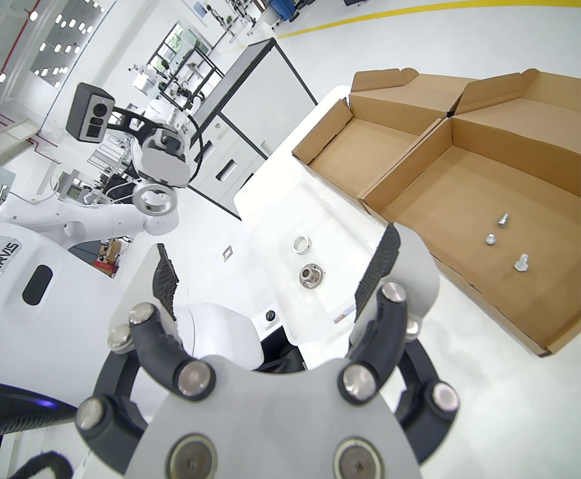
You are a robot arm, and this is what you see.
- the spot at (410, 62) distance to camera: 1559 mm
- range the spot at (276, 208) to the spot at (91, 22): 6781 mm
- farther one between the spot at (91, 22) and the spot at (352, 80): the spot at (91, 22)
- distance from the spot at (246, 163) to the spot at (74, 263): 861 mm
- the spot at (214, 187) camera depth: 1121 mm
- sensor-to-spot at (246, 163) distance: 1103 mm
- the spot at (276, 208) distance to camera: 684 mm
